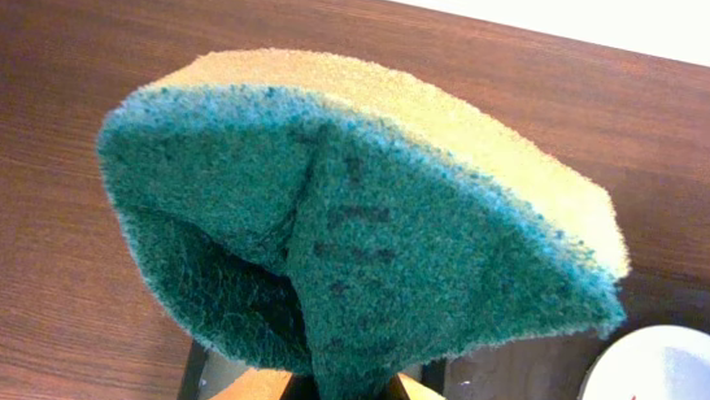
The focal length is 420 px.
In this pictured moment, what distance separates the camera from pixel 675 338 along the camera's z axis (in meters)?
0.38

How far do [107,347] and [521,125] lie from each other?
43.1 centimetres

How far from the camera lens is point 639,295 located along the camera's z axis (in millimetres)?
392

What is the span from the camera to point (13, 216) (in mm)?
346

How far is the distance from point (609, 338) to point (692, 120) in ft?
0.90

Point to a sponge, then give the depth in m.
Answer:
[361,238], 0.058 m

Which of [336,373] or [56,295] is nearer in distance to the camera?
[336,373]

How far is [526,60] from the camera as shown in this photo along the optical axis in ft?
1.54

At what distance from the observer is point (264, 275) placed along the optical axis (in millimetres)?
73

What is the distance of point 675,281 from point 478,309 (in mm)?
448

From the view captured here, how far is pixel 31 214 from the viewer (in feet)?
1.14

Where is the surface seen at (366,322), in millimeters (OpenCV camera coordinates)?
(2, 19, 64)

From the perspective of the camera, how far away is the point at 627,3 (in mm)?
434

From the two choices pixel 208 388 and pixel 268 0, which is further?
pixel 268 0

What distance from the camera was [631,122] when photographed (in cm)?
46.0

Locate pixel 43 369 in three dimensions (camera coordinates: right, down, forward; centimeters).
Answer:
(-23.8, 13.0, 31.2)

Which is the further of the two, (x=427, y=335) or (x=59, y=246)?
(x=59, y=246)

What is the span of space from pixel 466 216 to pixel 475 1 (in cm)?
47.4
